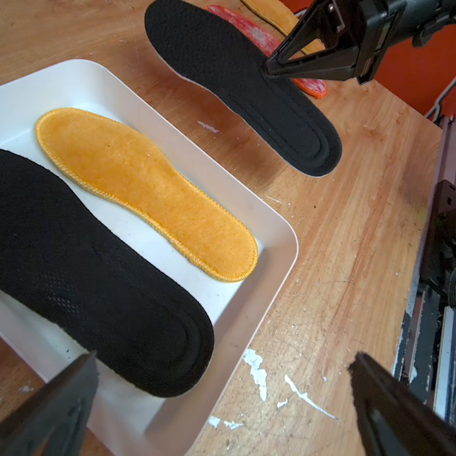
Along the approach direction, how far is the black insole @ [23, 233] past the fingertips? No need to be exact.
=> Approx. 9 cm.
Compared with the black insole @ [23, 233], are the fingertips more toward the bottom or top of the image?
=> Bottom.
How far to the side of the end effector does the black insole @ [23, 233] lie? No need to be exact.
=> Left by 14 cm.
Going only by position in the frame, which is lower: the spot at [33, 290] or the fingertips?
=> The fingertips.
